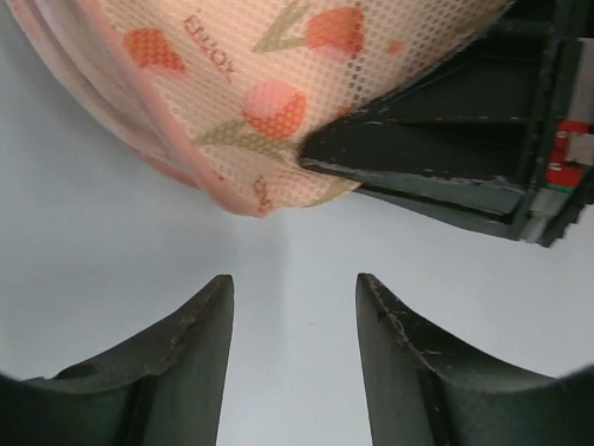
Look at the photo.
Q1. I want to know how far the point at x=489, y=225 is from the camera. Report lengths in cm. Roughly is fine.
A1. About 17 cm

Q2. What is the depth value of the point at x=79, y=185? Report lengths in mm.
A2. About 170 mm

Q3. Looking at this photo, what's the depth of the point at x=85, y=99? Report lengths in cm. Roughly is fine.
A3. About 15 cm

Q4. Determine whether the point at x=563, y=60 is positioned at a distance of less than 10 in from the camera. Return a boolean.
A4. True

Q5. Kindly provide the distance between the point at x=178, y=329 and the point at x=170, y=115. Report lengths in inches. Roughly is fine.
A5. About 3 in

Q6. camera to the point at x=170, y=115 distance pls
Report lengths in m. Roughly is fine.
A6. About 0.15 m

